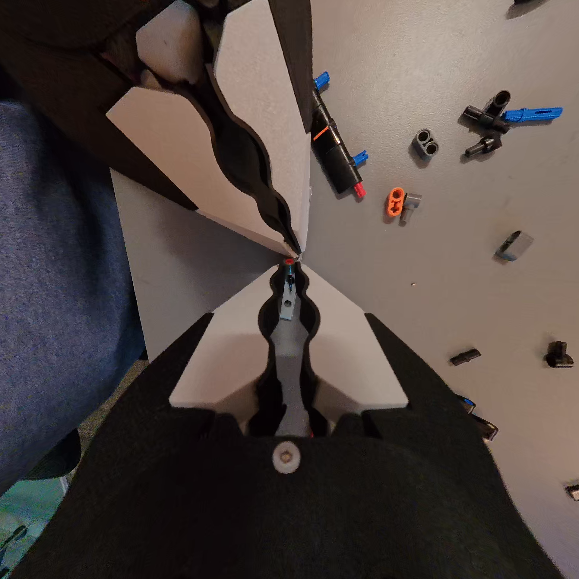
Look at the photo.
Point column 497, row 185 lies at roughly 134 mm from the camera.
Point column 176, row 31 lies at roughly 85 mm from the camera.
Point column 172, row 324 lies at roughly 196 mm from the camera.
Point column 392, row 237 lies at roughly 150 mm from the camera.
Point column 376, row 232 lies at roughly 152 mm from the camera.
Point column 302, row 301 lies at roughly 106 mm from the camera.
